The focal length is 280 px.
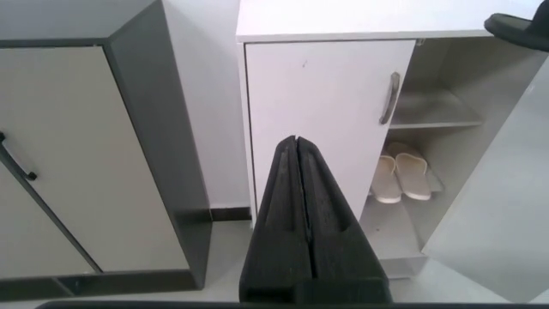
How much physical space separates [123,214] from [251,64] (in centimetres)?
40.1

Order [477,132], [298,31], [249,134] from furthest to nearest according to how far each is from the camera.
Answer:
[477,132] > [249,134] > [298,31]

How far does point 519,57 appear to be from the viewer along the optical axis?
0.456 metres

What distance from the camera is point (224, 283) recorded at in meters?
0.853

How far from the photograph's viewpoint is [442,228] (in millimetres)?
673

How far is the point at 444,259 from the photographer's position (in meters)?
0.736

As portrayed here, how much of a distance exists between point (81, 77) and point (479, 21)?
0.541 m

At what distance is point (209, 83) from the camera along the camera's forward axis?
0.672 metres

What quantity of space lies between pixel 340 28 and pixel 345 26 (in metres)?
0.012

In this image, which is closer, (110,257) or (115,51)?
(115,51)

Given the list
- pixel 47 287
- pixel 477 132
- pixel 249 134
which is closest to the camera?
pixel 249 134

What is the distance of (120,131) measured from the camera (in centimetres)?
42.8

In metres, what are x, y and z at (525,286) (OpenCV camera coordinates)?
(0.576, 0.285, 0.644)

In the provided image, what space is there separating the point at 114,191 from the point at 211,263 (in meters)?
0.478

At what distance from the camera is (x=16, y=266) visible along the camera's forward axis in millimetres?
691

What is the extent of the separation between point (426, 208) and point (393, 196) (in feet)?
0.539

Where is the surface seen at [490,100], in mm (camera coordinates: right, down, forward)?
(400, -109, 516)

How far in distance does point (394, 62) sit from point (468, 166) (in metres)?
0.324

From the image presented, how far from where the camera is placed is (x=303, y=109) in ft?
1.379

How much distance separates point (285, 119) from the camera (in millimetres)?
430

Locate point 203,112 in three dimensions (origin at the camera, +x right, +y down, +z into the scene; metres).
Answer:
(-0.174, -0.120, 0.725)

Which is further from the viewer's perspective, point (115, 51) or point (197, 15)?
point (197, 15)

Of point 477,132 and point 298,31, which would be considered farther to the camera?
point 477,132
